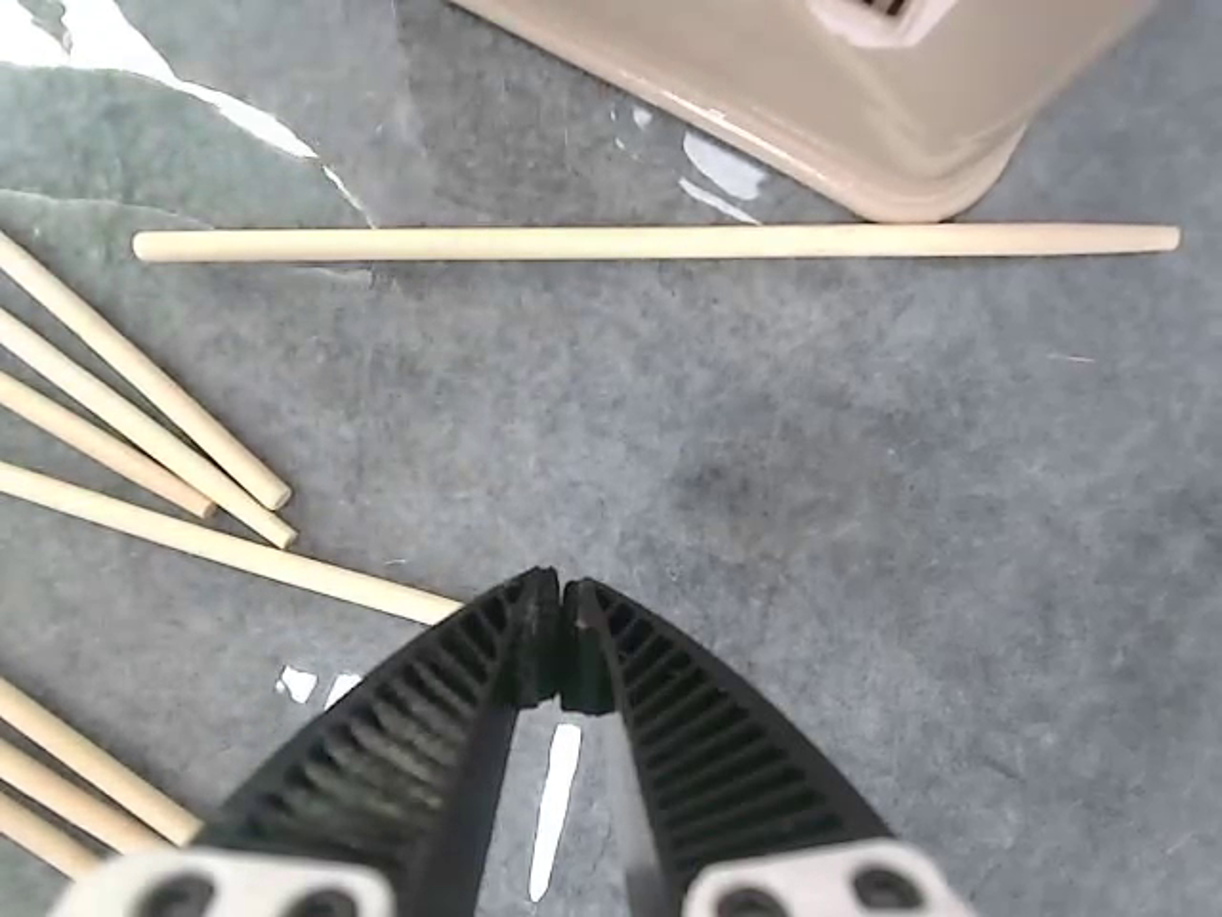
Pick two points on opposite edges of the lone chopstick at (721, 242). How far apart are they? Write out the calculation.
Actual span ~ 19.9 cm
Endpoints: (132, 248), (1178, 238)
Span in the image = sqrt((1178 - 132)**2 + (248 - 238)**2) = 1046 px
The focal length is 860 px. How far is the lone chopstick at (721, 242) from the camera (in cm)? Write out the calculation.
Distance from the camera = focal length * actual span / span in the image = 860 * 19.9 / 1046 = 16.4 cm
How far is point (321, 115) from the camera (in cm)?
17.3
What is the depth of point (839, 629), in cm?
16.3
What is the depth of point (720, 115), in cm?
15.9
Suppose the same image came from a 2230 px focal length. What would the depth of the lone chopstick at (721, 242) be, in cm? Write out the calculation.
Distance from the camera = focal length * actual span / span in the image = 2230 * 19.9 / 1046 = 42.4 cm
